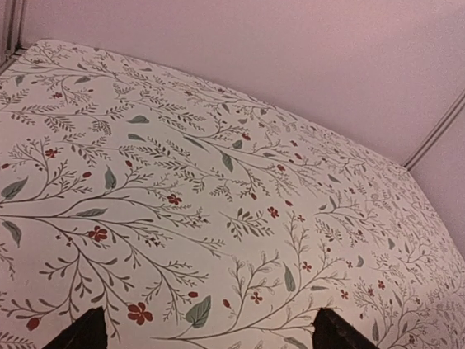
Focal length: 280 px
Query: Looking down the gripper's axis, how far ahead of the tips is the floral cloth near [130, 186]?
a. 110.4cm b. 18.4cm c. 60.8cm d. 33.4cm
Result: b
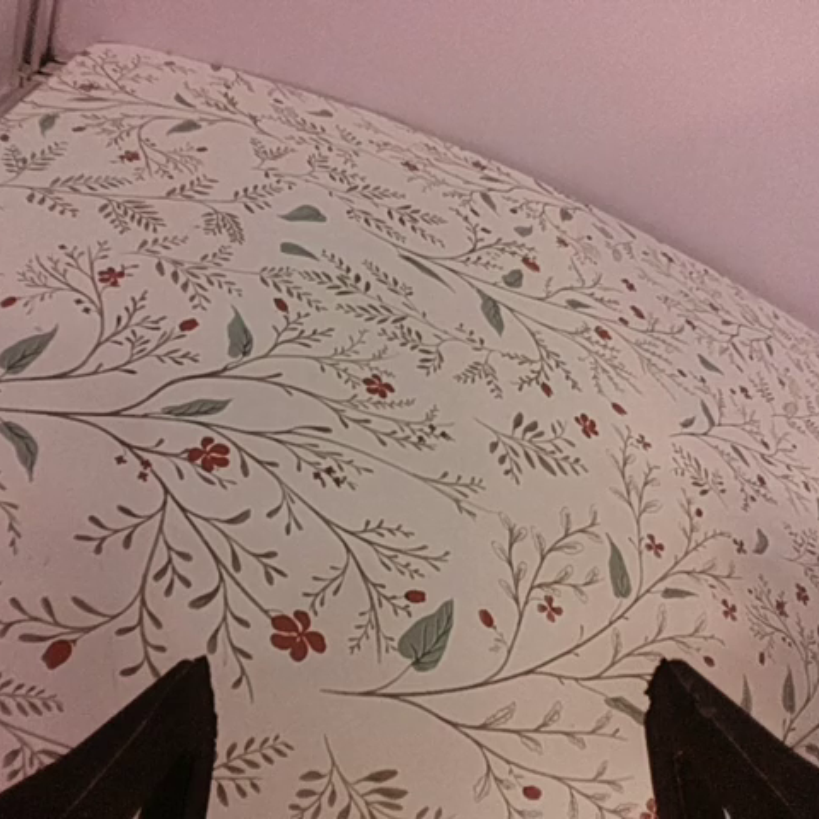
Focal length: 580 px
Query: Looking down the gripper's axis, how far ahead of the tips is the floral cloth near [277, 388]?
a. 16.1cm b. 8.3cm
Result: a
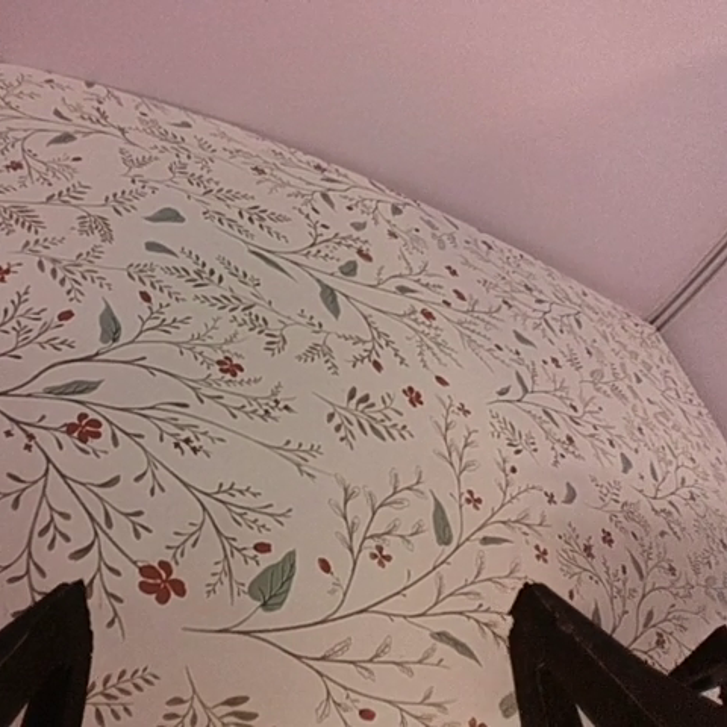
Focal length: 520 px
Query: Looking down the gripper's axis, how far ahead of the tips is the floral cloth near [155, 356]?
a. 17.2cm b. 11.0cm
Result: a
